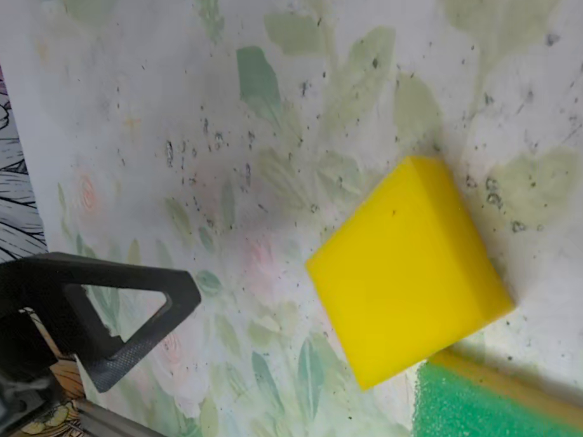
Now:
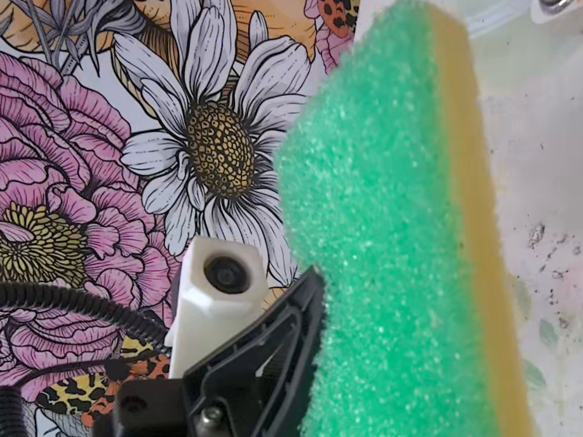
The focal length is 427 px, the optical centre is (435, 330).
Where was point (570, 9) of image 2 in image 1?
out of view
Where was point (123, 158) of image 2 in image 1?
out of view
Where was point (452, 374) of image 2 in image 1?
moved
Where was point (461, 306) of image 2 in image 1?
moved
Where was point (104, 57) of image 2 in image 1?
out of view
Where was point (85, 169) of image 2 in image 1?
out of view
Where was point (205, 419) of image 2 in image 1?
out of view
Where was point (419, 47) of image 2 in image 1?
moved
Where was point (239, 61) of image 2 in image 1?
out of view
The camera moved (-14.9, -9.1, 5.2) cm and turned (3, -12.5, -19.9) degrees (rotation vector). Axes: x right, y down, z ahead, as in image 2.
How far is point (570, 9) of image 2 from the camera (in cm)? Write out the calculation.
Same point in image 1: out of view, so can't triangulate
Estimated depth ~ 21.6 cm
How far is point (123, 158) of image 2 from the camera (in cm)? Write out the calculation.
Same point in image 1: out of view, so can't triangulate
Estimated depth ~ 47.3 cm
